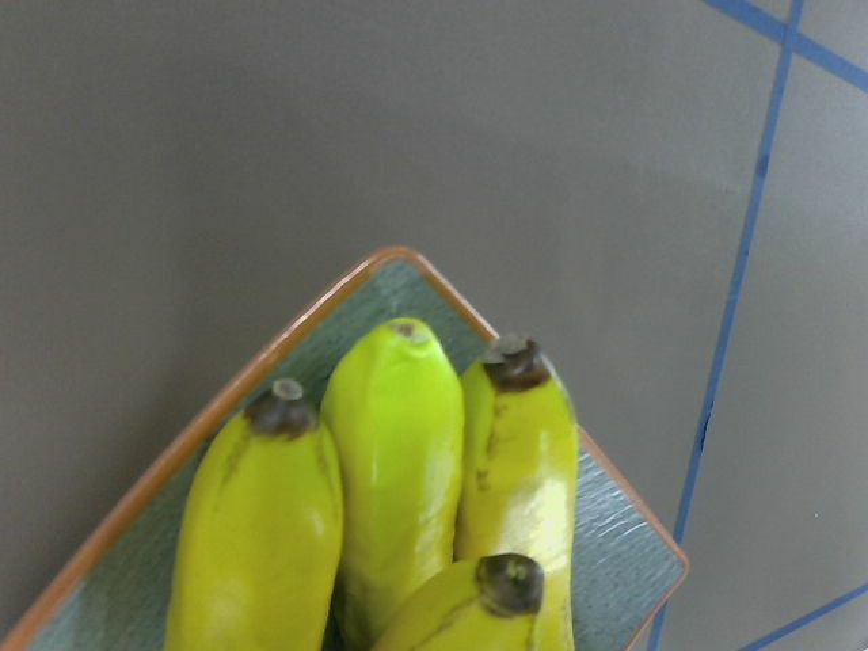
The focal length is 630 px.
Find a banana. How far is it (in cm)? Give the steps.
Location: (258, 555)
Edge pixels: (184, 509), (340, 530)
Size in pixels = √((340 − 184)² + (530 − 509)²) = 157 px
True size ≈ 3.2 cm
Depth = focal length × true size ÷ size in pixels = 630 × 3.2 ÷ 157 = 12.8 cm
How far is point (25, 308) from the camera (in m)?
0.17
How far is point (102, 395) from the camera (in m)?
0.18
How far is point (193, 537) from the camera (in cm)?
12.2
